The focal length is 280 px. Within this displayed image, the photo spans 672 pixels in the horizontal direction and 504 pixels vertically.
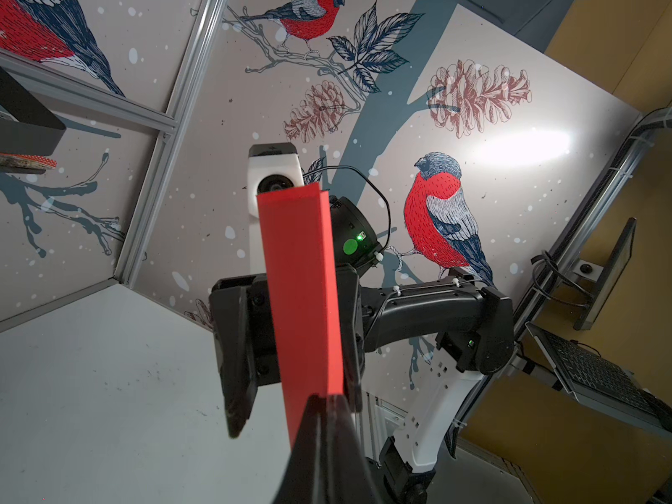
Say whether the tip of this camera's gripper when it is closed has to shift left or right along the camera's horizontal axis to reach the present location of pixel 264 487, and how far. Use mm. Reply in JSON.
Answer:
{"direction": "left", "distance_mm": 119}

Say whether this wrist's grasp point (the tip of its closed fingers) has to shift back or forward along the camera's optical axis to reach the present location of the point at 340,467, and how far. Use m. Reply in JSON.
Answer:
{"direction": "back", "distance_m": 0.030}

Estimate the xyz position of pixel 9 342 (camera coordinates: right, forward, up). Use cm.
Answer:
(-56.7, 47.8, -14.7)

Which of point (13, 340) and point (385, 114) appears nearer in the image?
point (13, 340)

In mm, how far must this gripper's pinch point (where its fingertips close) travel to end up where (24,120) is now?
476

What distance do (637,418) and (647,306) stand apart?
1.056ft

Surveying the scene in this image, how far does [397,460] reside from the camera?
50.0cm

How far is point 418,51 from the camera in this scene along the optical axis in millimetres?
666

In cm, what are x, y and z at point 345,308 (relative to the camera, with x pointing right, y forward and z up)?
(0.5, 16.5, -3.1)

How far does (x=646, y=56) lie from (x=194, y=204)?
1248 mm

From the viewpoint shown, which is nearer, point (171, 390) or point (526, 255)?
point (171, 390)

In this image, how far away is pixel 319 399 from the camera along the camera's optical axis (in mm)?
90

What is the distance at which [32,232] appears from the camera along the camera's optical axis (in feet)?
1.75

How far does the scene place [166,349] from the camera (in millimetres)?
632

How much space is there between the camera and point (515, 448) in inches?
35.62

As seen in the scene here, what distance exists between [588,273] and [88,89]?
3.573ft

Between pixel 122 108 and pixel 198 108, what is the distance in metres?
0.22

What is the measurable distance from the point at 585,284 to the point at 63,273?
4.086ft

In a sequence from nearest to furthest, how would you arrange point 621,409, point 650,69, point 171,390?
point 171,390
point 621,409
point 650,69

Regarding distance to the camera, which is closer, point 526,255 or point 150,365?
point 150,365

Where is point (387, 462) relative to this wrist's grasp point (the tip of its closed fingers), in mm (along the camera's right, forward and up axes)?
(94, 419, -304)

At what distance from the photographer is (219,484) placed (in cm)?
45.2

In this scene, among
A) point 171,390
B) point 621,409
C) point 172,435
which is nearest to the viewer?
point 172,435

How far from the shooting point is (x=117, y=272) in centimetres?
78.6

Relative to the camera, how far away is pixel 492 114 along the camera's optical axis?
27.07 inches

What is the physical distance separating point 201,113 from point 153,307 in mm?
487

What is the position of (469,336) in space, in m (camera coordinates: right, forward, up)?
(0.182, 0.394, -0.108)
